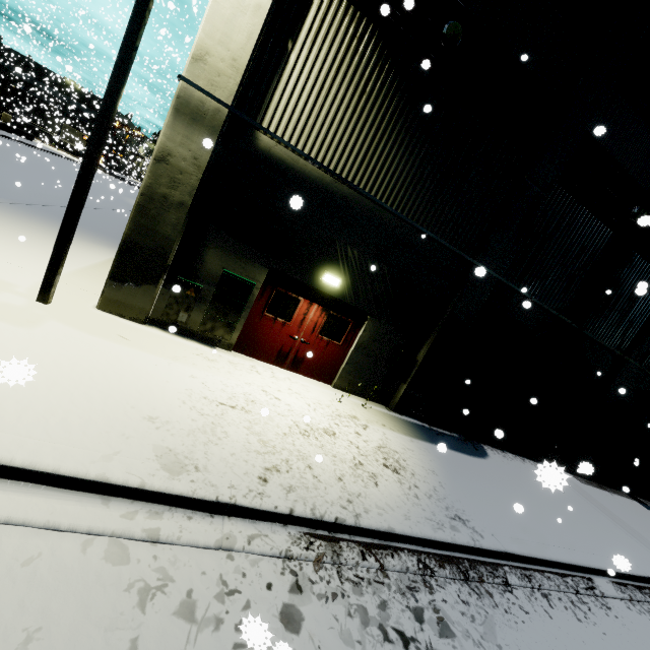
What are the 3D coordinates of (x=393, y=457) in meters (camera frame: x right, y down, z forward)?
(1.48, 2.87, 7.03)

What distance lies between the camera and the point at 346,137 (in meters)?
7.34

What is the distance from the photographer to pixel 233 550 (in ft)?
11.8

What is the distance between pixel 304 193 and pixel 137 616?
288 inches

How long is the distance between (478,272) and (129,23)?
7.08 m

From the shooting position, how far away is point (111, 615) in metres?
2.63

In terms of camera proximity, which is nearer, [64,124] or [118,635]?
[118,635]

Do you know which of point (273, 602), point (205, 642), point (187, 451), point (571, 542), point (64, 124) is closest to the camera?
point (205, 642)

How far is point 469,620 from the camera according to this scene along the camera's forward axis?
14.1ft

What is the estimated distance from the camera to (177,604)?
2918mm

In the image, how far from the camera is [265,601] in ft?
10.8

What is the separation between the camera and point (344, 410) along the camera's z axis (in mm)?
8141

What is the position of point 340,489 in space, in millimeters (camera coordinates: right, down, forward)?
(248, 2585, 5121)

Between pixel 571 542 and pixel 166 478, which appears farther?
pixel 571 542

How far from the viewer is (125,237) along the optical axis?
21.8ft

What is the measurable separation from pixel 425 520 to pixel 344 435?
7.10 ft

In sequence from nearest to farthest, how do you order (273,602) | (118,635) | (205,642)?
1. (118,635)
2. (205,642)
3. (273,602)

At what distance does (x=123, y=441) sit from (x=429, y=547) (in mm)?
4741

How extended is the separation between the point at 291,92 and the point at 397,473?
810cm

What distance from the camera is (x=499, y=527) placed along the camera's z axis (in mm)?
6371

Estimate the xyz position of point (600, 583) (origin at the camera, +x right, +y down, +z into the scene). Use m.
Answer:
(5.59, 5.24, 6.59)

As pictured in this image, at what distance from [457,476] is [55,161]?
45.9 metres

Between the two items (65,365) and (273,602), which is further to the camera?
(65,365)
